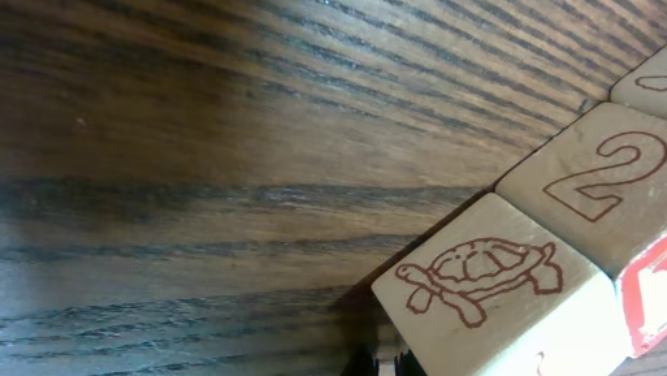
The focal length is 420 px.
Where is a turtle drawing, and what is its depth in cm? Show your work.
Position in the image: (488, 266)
Edge pixels: (407, 307), (553, 255)
Apparent size = sqrt((553 - 407)^2 + (307 - 255)^2) = 155 px
Actual size ≈ 2.8 cm
Depth = focal length * actual size / apparent size = 420 * 2.8 / 155 = 7.6 cm
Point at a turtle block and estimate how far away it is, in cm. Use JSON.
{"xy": [499, 299], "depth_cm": 7.4}
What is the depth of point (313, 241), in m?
0.075
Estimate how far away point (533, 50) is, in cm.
7.3
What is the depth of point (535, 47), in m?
0.073
